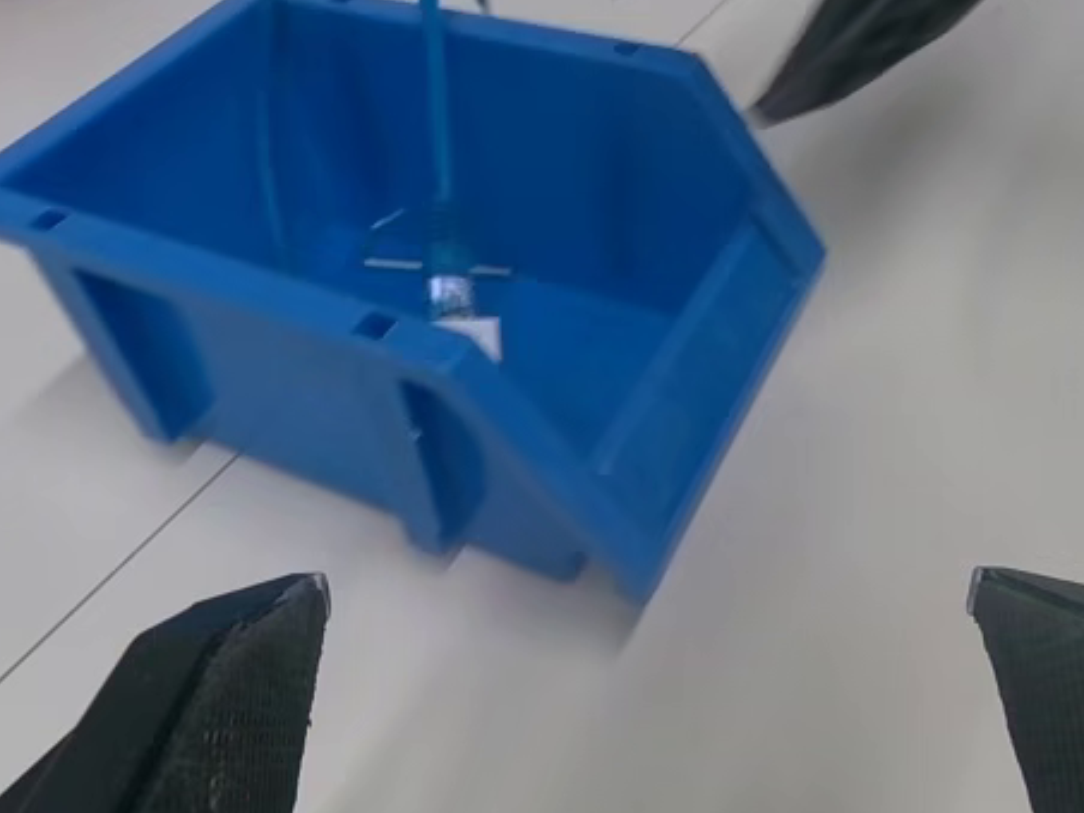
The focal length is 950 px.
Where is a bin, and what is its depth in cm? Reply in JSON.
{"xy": [636, 464], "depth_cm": 19.9}
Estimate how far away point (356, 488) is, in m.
0.243
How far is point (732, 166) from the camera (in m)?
0.237
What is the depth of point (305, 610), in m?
0.095
